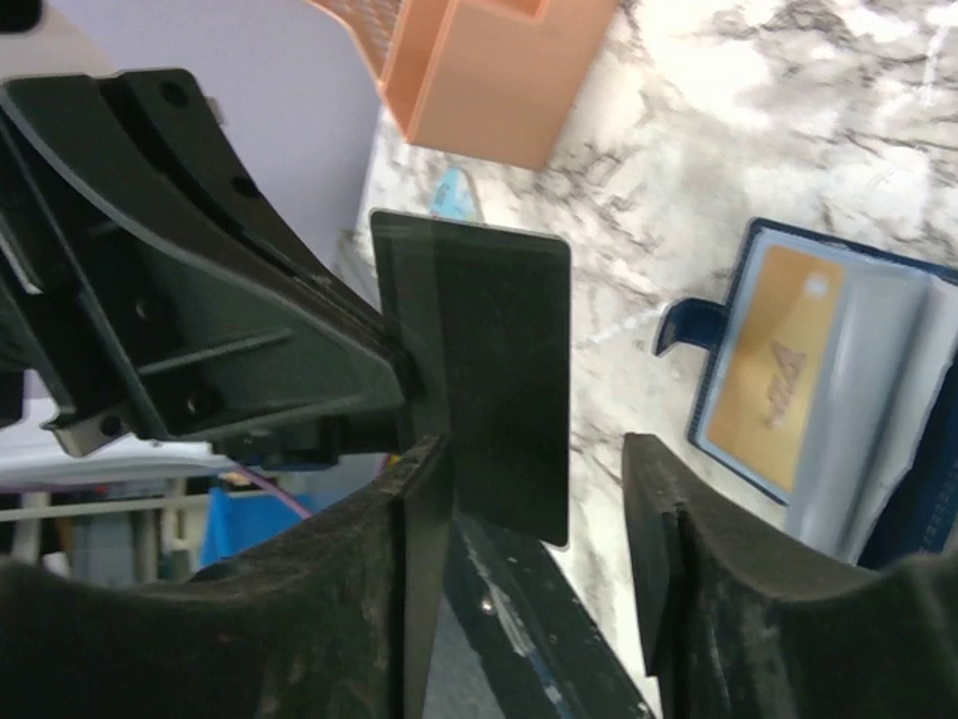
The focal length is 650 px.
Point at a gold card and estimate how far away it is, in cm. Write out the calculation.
Location: (765, 396)
Endpoints: (748, 467), (799, 253)
Apparent span = sqrt((799 - 748)^2 + (467 - 253)^2) = 220 px
Physical span: about 8.5 cm
Distance from the camera = focal length * physical span / apparent span = 650 * 8.5 / 220 = 25.1 cm
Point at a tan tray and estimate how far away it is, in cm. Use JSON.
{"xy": [479, 63], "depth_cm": 33.7}
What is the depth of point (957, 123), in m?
0.207
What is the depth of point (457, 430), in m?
0.172
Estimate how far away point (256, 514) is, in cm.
74.4
